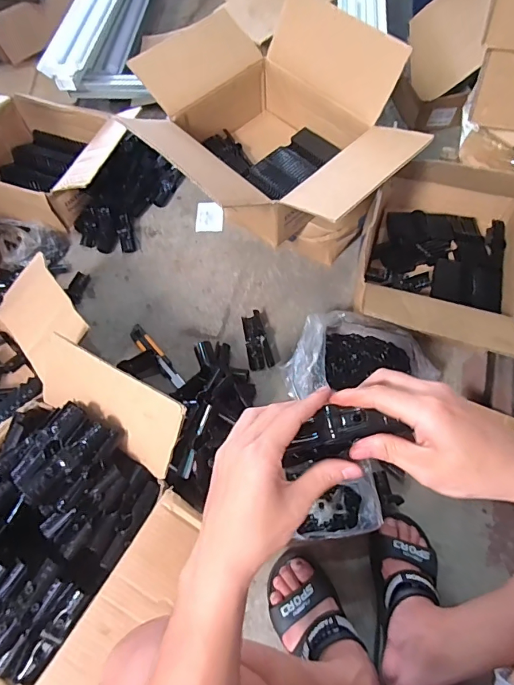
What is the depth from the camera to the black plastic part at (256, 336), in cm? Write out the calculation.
Edge pixels: (254, 309), (270, 368)
Real size across the view ≈ 13.0 cm
Size in pixels = sqrt((270 - 254)^2 + (368 - 309)^2) = 61 px
Focal length ≈ 440 px
Depth = focal length * real size / size in pixels = 440 * 13.0 / 61 = 93.8 cm
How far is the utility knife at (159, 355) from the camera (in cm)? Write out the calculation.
Edge pixels: (132, 329), (184, 385)
Real size across the view ≈ 16.1 cm
Size in pixels = sqrt((184 - 132)^2 + (385 - 329)^2) = 76 px
Depth = focal length * real size / size in pixels = 440 * 16.1 / 76 = 93.2 cm
